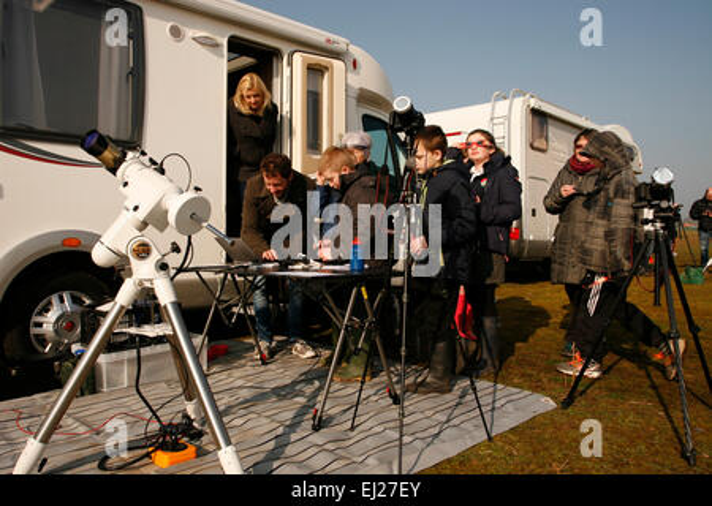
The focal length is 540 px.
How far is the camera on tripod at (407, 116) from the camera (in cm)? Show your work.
Edges: (407, 96), (407, 136)
Actual size ≈ 20.7 cm
Apparent size = 136 - 96 = 40 px
Depth = focal length * actual size / apparent size = 540 * 20.7 / 40 = 279.4 cm
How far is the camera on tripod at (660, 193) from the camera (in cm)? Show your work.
Edges: (666, 166), (666, 226)
Actual size ≈ 33.0 cm
Apparent size = 226 - 166 = 60 px
Depth = focal length * actual size / apparent size = 540 * 33.0 / 60 = 297.0 cm
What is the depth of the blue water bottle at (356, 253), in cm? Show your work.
Edges: (357, 237), (357, 272)
Actual size ≈ 20.2 cm
Apparent size = 272 - 237 = 35 px
Depth = focal length * actual size / apparent size = 540 * 20.2 / 35 = 311.7 cm
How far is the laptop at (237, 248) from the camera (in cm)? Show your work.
Edges: (214, 238), (259, 259)
Actual size ≈ 21.1 cm
Apparent size = sqrt((259 - 214)^2 + (259 - 238)^2) = 50 px
Depth = focal length * actual size / apparent size = 540 * 21.1 / 50 = 227.9 cm
